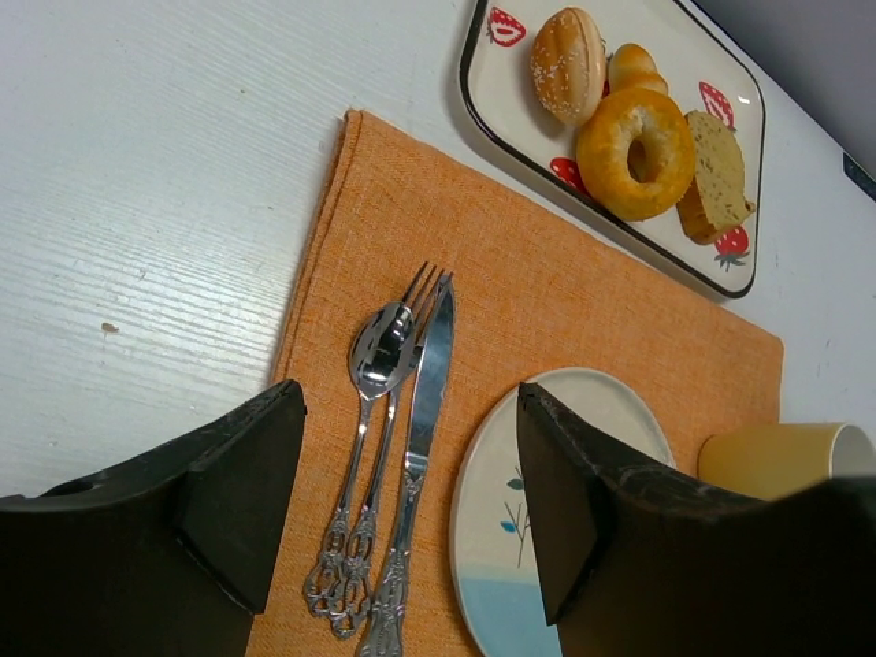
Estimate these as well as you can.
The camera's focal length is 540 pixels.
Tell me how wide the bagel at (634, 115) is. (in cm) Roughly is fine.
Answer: 8 centimetres
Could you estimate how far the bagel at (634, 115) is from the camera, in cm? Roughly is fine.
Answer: 40 centimetres
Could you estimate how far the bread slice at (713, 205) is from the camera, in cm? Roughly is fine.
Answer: 48 centimetres
